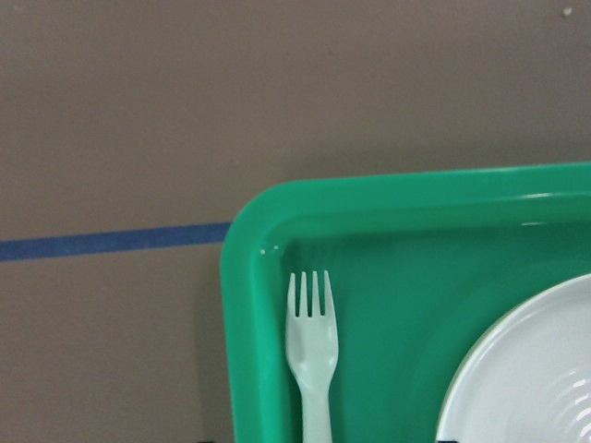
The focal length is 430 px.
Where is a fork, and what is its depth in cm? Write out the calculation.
Pixel: (310, 334)
Endpoints: (286, 356), (337, 356)
Size in the image = 337 − 286 = 51 px
Actual size ≈ 2.5 cm
Depth = focal length × actual size / size in the image = 430 × 2.5 / 51 = 21.1 cm
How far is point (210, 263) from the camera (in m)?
0.21
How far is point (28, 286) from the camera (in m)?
0.21
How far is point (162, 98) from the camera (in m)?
0.21
